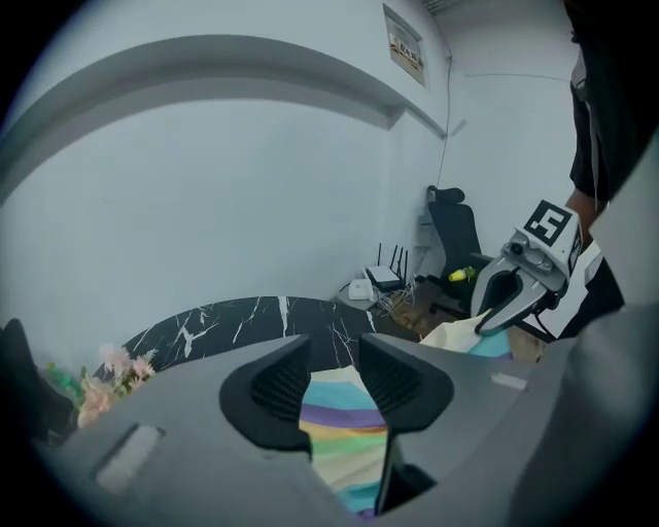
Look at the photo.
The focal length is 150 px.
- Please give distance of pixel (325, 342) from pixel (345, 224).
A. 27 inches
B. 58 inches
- A. 27 inches
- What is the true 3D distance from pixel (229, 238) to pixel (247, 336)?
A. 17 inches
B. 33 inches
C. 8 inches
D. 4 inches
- A. 17 inches
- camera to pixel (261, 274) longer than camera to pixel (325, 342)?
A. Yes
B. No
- A. Yes
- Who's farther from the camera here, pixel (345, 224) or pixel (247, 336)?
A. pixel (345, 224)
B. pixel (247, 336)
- A. pixel (345, 224)
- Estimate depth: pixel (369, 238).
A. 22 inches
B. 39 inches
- B. 39 inches
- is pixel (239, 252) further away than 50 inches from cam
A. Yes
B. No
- B. No
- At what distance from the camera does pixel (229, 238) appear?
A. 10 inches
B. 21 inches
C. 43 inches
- B. 21 inches
